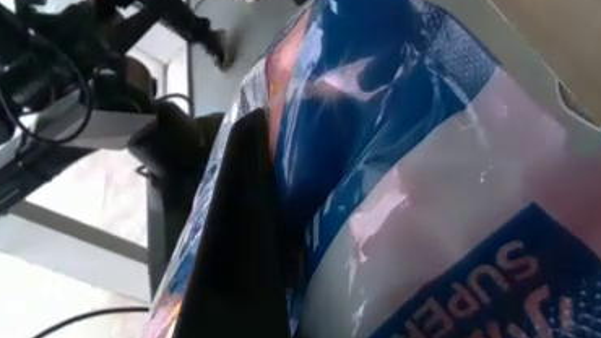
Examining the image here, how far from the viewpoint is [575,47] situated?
0.502 m

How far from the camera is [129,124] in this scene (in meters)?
0.608

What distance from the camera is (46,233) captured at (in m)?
1.973

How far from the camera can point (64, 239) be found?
2010mm

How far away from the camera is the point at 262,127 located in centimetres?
11.0

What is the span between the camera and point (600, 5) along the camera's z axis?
0.507m
